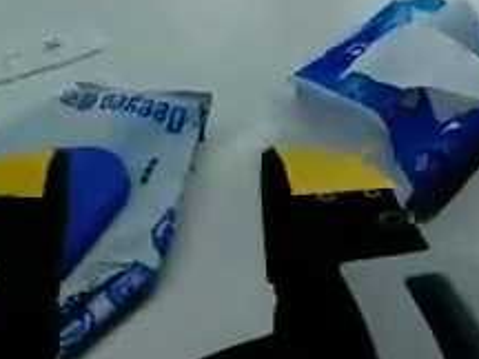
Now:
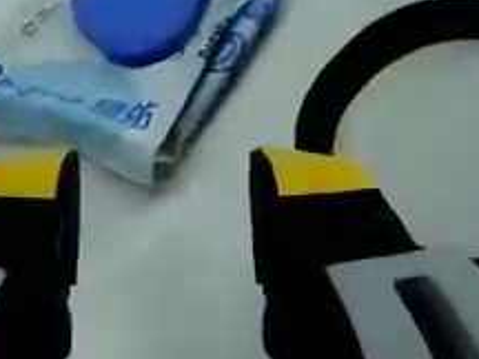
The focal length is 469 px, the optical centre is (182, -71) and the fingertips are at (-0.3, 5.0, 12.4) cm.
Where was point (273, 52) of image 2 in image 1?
[122, 340]
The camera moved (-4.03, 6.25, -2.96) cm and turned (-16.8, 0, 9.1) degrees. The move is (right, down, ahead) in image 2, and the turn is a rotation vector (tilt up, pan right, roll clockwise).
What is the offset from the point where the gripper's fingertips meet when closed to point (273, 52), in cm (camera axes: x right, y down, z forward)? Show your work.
Match in image 1: (122, 340)
Lens distortion: large, but it mostly cancels out here
With the camera's turn undone = (122, 340) rotated by (16.8, 0, -9.1) degrees = (177, 146)
Disparity in x = 177 - 273 = -96 px
Pixels from centre = 177 - 182 = -5 px
Depth = (focal length × move right - pixels from centre × move ahead) / disparity = (469 × (-4.03) - (-5) × (-2.96)) / (-96) = (-1890.07 - 14.8) / (-96) = -1904.87 / (-96) = 19.8 cm
Right of the camera ≈ 4.0 cm
Down from the camera ≈ 5.4 cm
Offset = (right, down, depth) - fingertips = (4.0, 5.4, 19.8) - (-0.3, 5.0, 12.4) = (4.3, 0.4, 7.4) cm
Between the fingers? no
